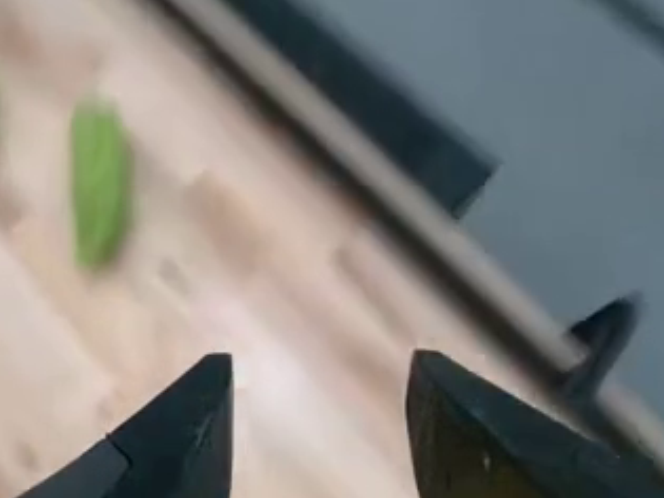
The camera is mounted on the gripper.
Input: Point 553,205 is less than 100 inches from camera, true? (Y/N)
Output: Y
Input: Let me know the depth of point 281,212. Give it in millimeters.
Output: 534 millimeters
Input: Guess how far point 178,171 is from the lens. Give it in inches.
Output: 21.0 inches
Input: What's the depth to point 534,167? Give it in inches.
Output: 64.8 inches
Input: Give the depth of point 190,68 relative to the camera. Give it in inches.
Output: 22.6 inches
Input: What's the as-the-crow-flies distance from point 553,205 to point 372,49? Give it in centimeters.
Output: 57.6 centimeters
